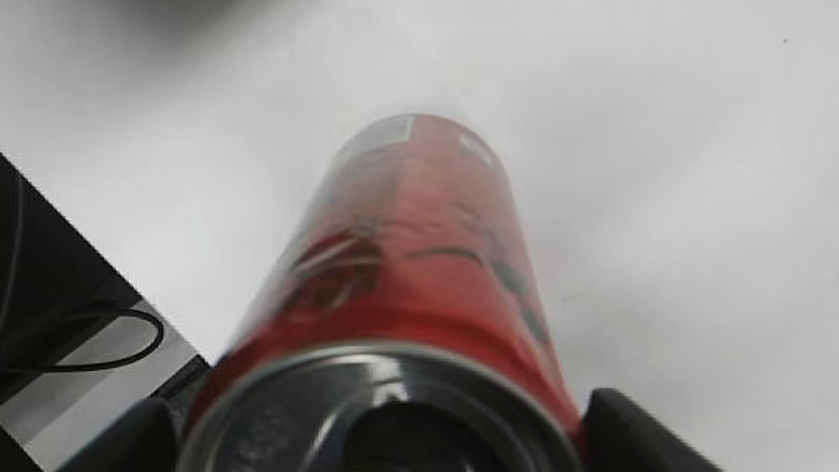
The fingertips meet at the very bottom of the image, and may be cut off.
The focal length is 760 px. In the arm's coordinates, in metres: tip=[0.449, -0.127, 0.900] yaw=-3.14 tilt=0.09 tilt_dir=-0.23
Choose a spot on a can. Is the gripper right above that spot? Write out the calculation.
Can: pixel (415, 291)
Spot straight below the gripper: (378, 459)
Error right in the picture ≈ 0.006 m
Error up in the picture ≈ 0.032 m
Picture right, in the arm's axes = (cos(yaw), sin(yaw)) = (cos(-3.14), sin(-3.14)) = (-1.000, -0.002)
Picture up, in the arm's axes = (-sin(yaw), cos(yaw)) = (0.002, -1.000)
Move = error right × picture right + error up × picture up = 0.006 × (-1.000, -0.002) + 0.032 × (0.002, -1.000) = (-0.006, -0.032) m
New position = tip + move = (0.449, -0.127) + (-0.006, -0.032) = (0.443, -0.159) m
Distance to move = √((-0.006)² + (-0.032)²) = 0.033 m
Lined up (within 0.02 m)? 0.033 ≥ 0.02, so no
